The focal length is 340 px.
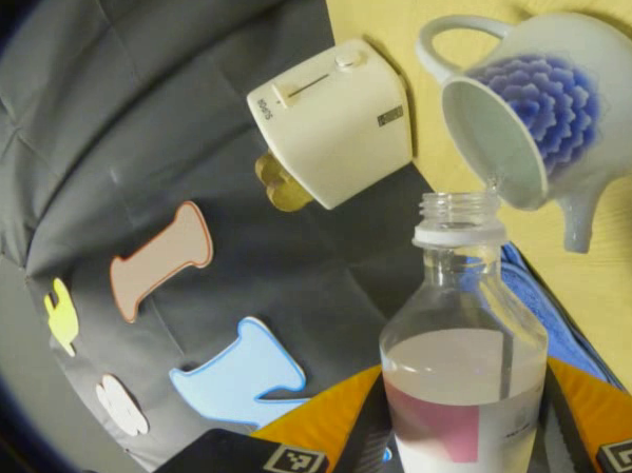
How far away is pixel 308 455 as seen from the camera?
0.246 feet

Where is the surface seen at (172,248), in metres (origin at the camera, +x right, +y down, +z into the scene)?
(-0.299, 0.029, 0.646)

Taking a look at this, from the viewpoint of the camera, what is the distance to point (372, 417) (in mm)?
102

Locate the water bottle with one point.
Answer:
(464, 383)

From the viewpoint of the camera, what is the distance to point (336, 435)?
0.088 metres

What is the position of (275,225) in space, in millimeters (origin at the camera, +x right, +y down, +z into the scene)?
(-70, -19, 581)

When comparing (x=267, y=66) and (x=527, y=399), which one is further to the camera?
(x=267, y=66)

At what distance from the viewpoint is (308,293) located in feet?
1.787

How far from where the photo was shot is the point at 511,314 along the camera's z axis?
0.299 feet

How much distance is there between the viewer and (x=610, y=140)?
7.4cm

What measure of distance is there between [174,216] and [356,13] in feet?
1.748

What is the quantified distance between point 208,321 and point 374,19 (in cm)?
58.4

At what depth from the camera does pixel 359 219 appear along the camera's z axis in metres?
0.546

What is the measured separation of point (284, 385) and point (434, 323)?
51.7 cm

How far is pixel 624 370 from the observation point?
0.784 ft

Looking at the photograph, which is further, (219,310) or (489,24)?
(219,310)

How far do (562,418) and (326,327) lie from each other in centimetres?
47.7

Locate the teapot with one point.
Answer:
(554,115)

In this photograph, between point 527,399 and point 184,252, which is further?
point 184,252
